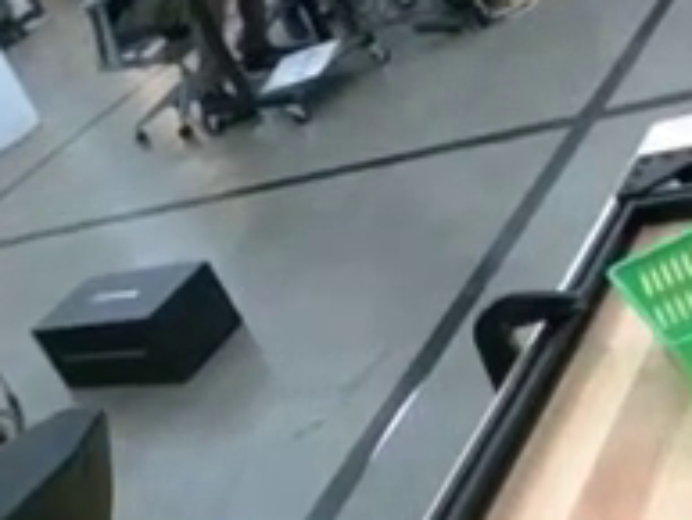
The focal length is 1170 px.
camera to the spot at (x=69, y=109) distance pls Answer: It's about 540 cm away.
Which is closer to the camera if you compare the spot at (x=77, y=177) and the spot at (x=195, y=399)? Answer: That's the spot at (x=195, y=399).
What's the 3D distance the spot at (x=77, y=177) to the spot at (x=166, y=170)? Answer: I get 52 cm.
